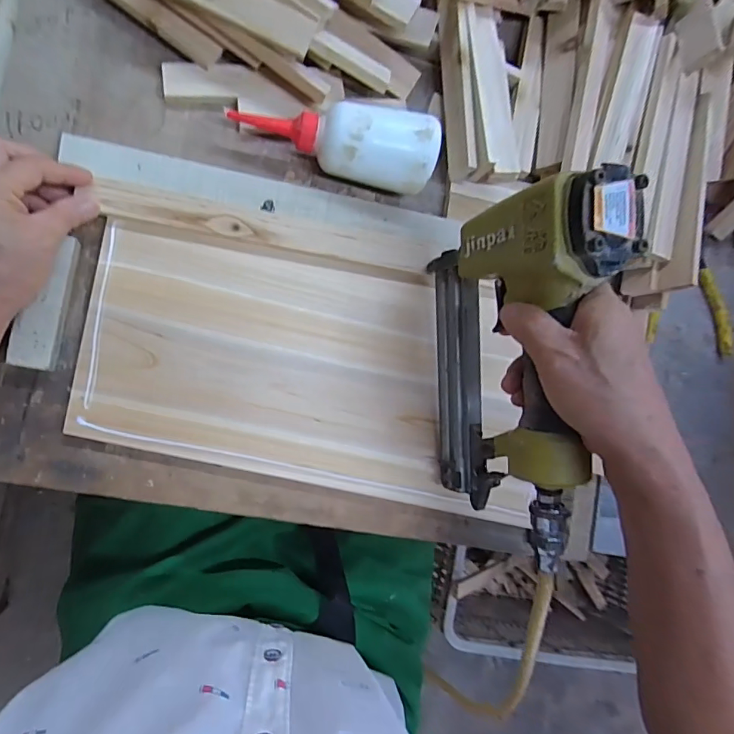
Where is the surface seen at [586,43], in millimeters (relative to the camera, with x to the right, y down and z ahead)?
(199, -304, 495)

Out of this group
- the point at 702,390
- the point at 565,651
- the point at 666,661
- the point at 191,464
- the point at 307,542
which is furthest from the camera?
the point at 565,651

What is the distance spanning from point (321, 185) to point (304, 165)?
0.080 ft

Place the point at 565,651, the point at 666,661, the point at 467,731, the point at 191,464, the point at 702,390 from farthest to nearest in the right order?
the point at 467,731 > the point at 565,651 > the point at 702,390 > the point at 191,464 > the point at 666,661

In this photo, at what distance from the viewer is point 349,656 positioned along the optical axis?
0.315 meters

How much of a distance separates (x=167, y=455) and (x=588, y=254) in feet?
1.066

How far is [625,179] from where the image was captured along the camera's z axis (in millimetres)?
292

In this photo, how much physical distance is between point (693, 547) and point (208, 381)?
333 mm

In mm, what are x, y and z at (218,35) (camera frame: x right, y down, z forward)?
(-127, -271, 382)

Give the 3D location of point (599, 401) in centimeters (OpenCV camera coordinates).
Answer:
(12.5, 2.1, 28.0)

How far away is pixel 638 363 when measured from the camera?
11.04 inches

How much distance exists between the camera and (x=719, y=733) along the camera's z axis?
0.262 meters

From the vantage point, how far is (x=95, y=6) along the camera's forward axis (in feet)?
1.224

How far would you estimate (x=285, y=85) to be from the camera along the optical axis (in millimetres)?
412

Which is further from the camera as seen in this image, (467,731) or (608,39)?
(467,731)

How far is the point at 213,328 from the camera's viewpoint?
1.235 feet

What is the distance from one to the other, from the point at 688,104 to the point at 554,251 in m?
0.369

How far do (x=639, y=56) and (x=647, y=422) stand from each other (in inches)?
16.12

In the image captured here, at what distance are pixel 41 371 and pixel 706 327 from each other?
26.42 inches

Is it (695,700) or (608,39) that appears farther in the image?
(608,39)

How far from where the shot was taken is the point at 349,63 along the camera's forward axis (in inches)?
16.58

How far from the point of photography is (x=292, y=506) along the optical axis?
1.295ft

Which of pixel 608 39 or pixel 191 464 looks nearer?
pixel 191 464
